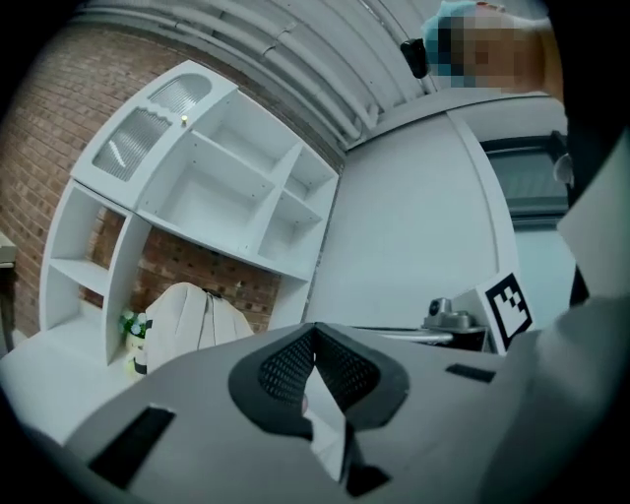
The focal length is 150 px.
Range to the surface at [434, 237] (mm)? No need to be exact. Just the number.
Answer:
620
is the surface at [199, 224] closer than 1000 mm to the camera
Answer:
yep
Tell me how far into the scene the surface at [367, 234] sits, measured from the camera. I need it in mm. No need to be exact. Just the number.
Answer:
925
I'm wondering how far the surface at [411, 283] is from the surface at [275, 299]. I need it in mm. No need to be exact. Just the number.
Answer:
764
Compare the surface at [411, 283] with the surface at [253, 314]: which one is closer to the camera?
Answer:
surface at [411, 283]
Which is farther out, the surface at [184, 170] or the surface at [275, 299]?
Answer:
surface at [275, 299]
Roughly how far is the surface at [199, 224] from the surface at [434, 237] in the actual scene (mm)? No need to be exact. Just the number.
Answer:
1107
